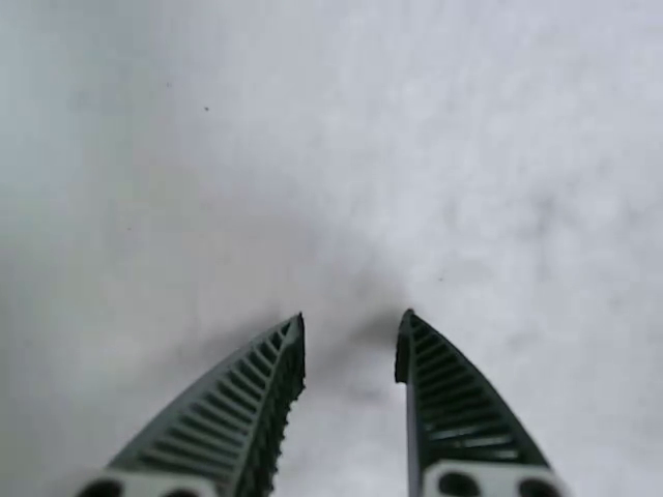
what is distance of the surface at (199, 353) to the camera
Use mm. 133
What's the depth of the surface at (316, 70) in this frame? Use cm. 12.7
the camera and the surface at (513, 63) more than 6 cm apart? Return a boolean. true
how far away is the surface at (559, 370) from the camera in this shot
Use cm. 12.5
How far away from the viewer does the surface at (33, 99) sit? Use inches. 5.3
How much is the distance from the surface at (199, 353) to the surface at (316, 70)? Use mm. 85
